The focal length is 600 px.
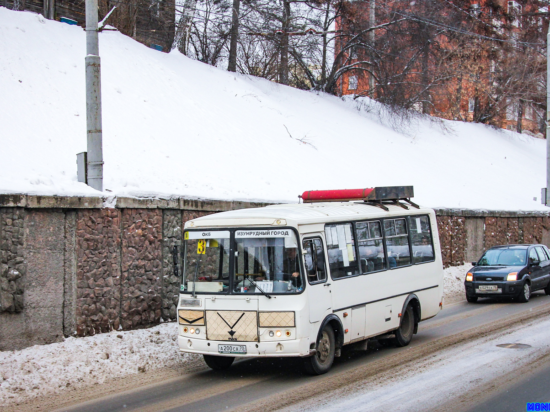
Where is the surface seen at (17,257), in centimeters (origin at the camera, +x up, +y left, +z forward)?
(-84, 415, 955)

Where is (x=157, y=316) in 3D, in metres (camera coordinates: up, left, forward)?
(-2.20, 2.33, 11.86)

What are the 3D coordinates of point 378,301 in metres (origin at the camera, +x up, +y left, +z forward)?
(-1.64, -1.79, 10.47)

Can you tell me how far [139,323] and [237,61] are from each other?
19.0 metres

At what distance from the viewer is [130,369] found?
30.4ft

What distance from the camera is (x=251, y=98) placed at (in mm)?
24607

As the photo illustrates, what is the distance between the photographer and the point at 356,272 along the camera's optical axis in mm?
9935

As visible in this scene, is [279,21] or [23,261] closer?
[23,261]

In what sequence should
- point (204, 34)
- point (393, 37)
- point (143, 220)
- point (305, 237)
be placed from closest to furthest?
1. point (305, 237)
2. point (143, 220)
3. point (204, 34)
4. point (393, 37)

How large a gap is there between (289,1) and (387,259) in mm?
20941

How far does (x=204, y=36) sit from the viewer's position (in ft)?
89.2

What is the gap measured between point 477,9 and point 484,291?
97.8 ft

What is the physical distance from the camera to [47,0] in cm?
1978

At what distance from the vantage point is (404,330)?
11354 mm

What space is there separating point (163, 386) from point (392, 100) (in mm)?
26155

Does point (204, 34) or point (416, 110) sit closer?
point (204, 34)

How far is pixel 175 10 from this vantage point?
2497cm

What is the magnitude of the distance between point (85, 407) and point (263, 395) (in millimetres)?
2257

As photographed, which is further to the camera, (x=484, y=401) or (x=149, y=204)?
(x=149, y=204)

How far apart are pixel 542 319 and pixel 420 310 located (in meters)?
3.31

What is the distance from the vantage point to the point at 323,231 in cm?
937

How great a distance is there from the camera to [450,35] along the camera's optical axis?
38464mm

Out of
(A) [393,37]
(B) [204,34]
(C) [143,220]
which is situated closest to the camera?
(C) [143,220]
